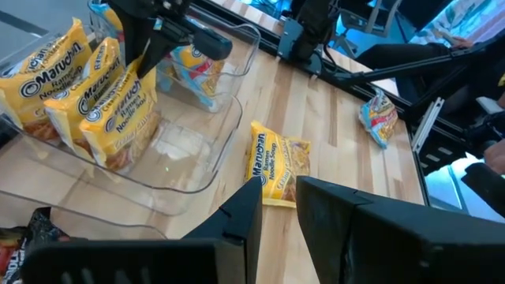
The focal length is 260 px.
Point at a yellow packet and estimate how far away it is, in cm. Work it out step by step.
Pixel: (279, 162)
Edges: (274, 205), (281, 135)
Apparent size = √((281 − 274)² + (205 − 135)²) = 70 px
Real size ≈ 12.4 cm
Depth = focal length × real size ÷ apparent size = 260 × 12.4 ÷ 70 = 46.1 cm
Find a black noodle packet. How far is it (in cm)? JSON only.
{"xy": [43, 233], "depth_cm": 21.5}
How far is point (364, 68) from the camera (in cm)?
82.0
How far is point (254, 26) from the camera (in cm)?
68.9
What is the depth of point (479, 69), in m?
0.588
